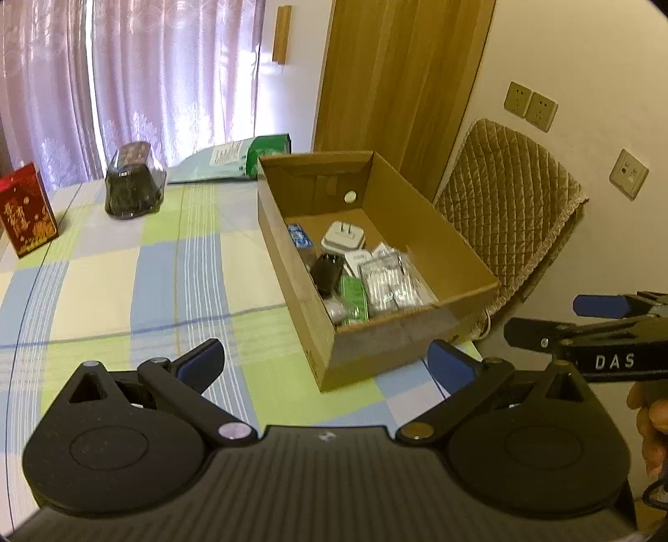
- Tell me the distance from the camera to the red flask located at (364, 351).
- I can't see the red flask here.
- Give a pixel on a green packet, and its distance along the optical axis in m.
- (353, 298), 0.375m
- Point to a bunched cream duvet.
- No bunched cream duvet in view, so I can't say.
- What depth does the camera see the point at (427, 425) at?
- The depth is 0.062m.
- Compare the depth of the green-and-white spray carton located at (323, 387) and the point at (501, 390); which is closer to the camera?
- I can't spot any green-and-white spray carton.
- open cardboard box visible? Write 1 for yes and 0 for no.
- 1
